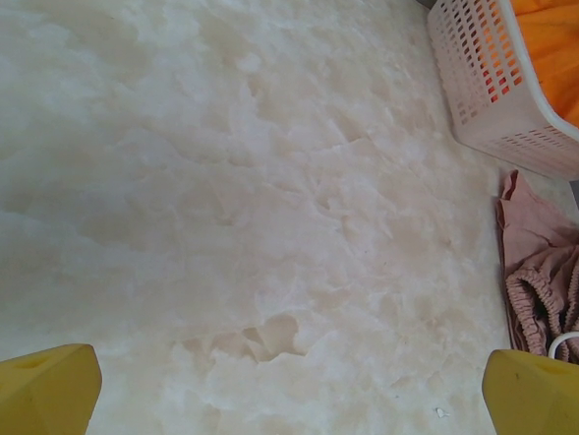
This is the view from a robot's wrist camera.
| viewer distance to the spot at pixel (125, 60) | 0.240 meters |
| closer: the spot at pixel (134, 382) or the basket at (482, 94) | the spot at pixel (134, 382) |
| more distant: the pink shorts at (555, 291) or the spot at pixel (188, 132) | the pink shorts at (555, 291) |
